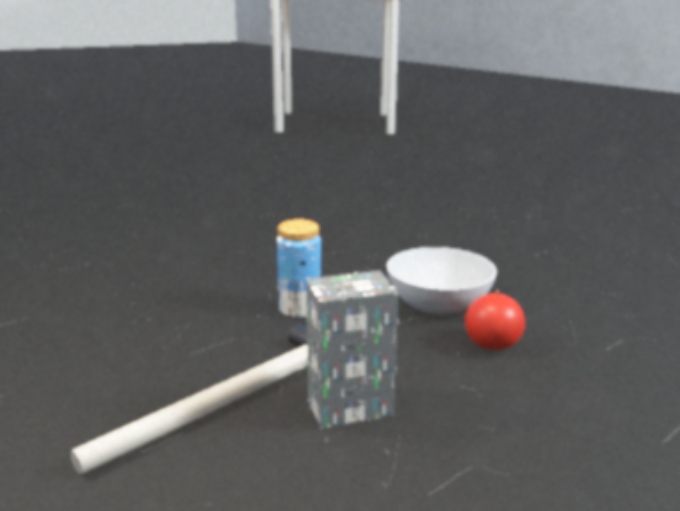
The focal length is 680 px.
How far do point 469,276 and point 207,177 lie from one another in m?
0.90

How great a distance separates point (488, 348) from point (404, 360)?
116 millimetres

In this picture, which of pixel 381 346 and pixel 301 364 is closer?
pixel 381 346

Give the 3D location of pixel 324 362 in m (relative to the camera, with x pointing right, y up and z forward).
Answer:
(-0.015, -0.115, 0.729)

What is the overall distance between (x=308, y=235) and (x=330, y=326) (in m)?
0.28

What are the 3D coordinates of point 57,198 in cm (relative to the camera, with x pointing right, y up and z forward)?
(-62.8, 12.7, 157.8)

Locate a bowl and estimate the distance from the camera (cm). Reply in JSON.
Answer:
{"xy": [440, 275], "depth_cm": 110.9}

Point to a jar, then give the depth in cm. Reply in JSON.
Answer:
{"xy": [298, 264], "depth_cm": 97.9}

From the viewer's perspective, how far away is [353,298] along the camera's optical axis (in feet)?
2.33

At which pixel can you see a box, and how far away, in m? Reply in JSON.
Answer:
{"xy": [351, 348], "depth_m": 0.733}

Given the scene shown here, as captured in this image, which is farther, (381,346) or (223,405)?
(223,405)

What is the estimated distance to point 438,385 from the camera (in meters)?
0.84

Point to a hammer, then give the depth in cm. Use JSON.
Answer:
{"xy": [191, 408], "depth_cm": 76.5}

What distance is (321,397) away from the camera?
74.4 cm

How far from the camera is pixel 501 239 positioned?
1.34 m

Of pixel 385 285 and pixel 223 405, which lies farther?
pixel 223 405

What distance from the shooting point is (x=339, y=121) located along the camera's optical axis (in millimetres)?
2515

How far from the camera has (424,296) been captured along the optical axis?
3.194 feet

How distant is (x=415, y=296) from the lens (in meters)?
0.98

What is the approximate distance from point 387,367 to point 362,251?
534mm

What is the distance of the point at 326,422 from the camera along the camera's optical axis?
2.487ft
